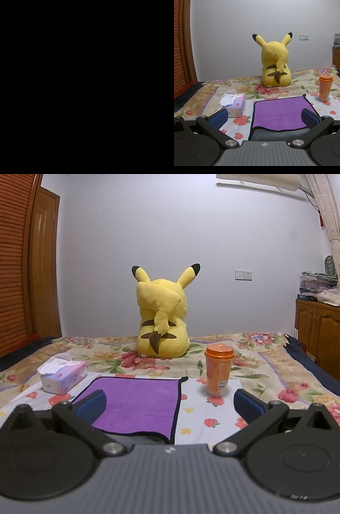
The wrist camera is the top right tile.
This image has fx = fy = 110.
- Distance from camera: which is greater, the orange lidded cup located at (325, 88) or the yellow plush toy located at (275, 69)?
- The yellow plush toy.
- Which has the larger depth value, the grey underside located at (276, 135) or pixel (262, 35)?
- Pixel (262, 35).
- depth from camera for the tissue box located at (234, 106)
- Around 0.50 metres.
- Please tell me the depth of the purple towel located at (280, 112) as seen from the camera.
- Around 0.51 metres.
